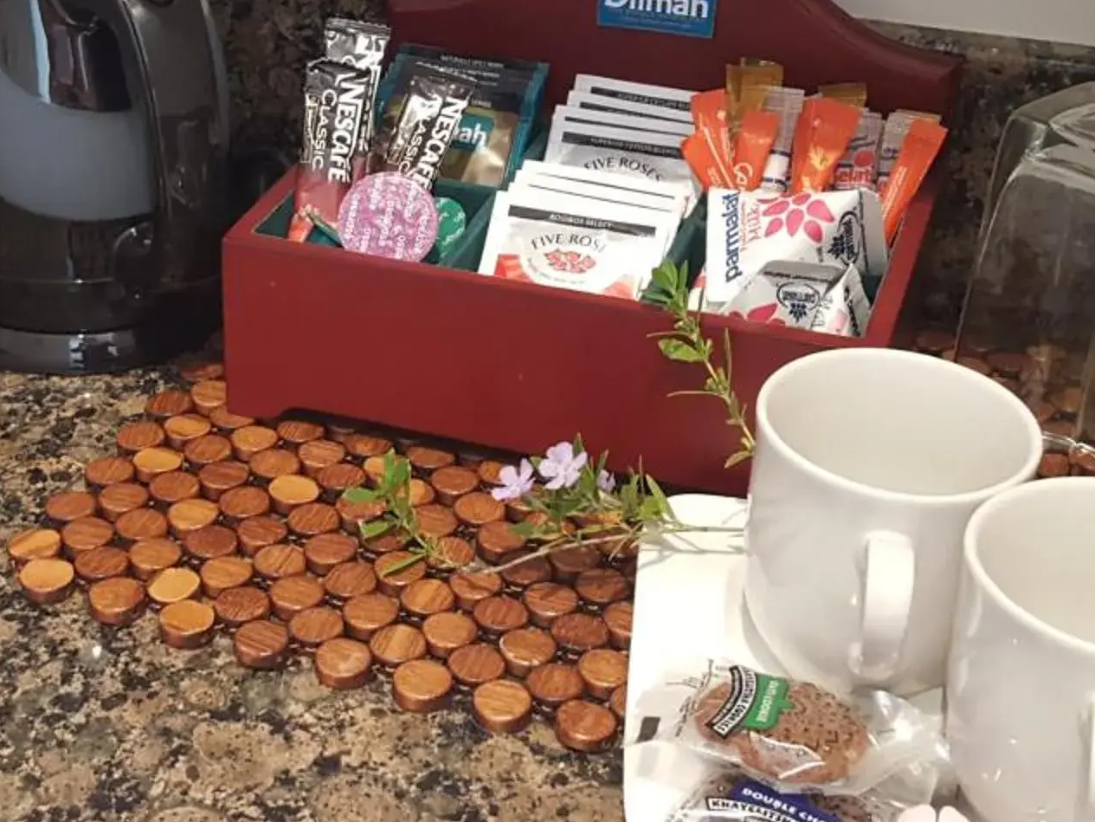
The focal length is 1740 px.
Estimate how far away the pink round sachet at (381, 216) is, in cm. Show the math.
Edges: (336, 219), (440, 219)
Actual span ≈ 4.8 cm
Span in the image = 440 - 336 = 104 px
Distance = focal length * actual span / span in the image = 1740 * 4.8 / 104 = 80.3 cm
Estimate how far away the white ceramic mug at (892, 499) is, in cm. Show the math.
Edges: (892, 349), (892, 692)
Actual span ≈ 12.4 cm
Span in the image = 692 - 349 = 343 px
Distance = focal length * actual span / span in the image = 1740 * 12.4 / 343 = 62.9 cm
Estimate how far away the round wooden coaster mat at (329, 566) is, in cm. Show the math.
Edges: (11, 538), (619, 731)
Actual span ≈ 27.2 cm
Span in the image = sqrt((619 - 11)^2 + (731 - 538)^2) = 638 px
Distance = focal length * actual span / span in the image = 1740 * 27.2 / 638 = 74.2 cm
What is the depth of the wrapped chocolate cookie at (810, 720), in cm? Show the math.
Edges: (654, 718), (938, 772)
Actual span ≈ 10.0 cm
Span in the image = sqrt((938 - 654)^2 + (772 - 718)^2) = 289 px
Distance = focal length * actual span / span in the image = 1740 * 10.0 / 289 = 60.2 cm
